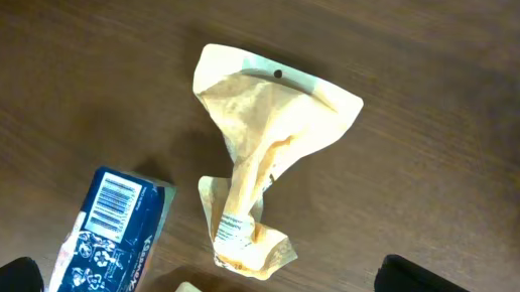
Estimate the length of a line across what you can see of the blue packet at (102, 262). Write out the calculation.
Physical size ≈ 6.6 cm
Opposite edges: (61, 247), (141, 277)
Apparent size = √((141 − 61)² + (277 − 247)²) = 85 px
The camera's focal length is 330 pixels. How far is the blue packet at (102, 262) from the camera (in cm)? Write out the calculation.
Distance = focal length × physical size / apparent size = 330 × 6.6 / 85 = 25.6 cm
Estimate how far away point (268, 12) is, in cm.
33.4
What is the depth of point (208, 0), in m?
0.34
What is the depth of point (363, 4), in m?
0.33
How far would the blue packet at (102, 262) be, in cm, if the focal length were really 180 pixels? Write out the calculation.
Distance = focal length × physical size / apparent size = 180 × 6.6 / 85 = 14.0 cm
